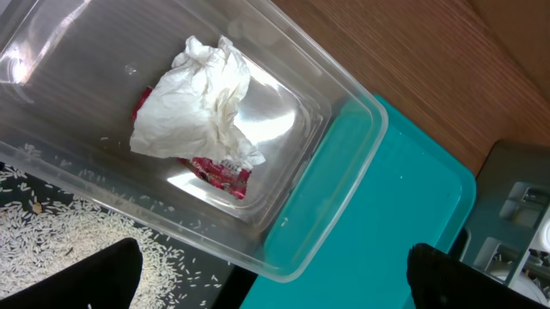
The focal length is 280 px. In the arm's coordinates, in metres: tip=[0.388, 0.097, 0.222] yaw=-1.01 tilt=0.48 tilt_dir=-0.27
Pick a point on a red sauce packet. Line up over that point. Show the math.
Red sauce packet: at (224, 175)
Going straight down, the gripper lands at: (207, 165)
Offset right in the image ~ 0.017 m
Offset up in the image ~ -0.012 m
Image right, in the arm's axes = (cos(yaw), sin(yaw)) = (cos(-1.01), sin(-1.01)) = (0.532, -0.847)
Image up, in the arm's axes = (-sin(yaw), cos(yaw)) = (0.847, 0.532)
Move = offset right * image right + offset up * image up = 0.017 * (0.532, -0.847) + (-0.012) * (0.847, 0.532) = (-0.001, -0.021) m
Goal = tip + move = (0.388, 0.097) + (-0.001, -0.021) = (0.387, 0.076) m
Length of the move = sqrt((-0.001)**2 + (-0.021)**2) = 0.021 m
Already lined up (within 0.02 m)? 0.021 >= 0.02, so no
